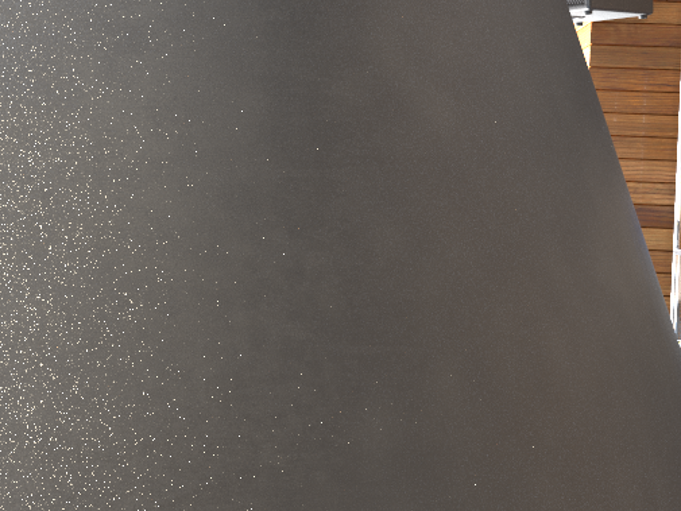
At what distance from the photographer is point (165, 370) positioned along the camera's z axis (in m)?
0.55

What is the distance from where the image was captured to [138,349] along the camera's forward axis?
1.81 ft

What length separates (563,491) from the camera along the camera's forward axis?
25.9 inches

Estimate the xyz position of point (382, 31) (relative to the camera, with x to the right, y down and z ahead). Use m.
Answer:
(0.02, -0.13, 0.67)

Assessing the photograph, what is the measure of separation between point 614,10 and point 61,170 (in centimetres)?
387

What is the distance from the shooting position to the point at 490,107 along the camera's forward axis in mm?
714

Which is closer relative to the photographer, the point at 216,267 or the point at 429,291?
the point at 216,267

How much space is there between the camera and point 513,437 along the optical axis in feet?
2.11

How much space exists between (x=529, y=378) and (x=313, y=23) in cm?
23

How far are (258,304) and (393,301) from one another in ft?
0.26

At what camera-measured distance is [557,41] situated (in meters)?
0.83

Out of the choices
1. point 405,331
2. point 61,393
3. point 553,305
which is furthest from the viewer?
point 553,305

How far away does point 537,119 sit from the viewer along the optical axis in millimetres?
753

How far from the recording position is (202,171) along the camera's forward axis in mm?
587

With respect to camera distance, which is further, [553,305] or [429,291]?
[553,305]

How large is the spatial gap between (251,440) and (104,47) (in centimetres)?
21

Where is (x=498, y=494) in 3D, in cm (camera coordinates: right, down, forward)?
(8, 12, 63)

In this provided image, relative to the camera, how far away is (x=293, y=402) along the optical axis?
22.6 inches

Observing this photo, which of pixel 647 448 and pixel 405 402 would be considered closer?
pixel 405 402

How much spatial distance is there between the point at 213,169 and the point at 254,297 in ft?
0.22

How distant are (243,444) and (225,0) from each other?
0.75 ft

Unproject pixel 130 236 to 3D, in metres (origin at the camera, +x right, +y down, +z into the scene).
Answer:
(-0.10, -0.01, 0.56)

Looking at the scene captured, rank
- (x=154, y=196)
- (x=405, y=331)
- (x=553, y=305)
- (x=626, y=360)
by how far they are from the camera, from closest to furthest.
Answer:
(x=154, y=196), (x=405, y=331), (x=553, y=305), (x=626, y=360)
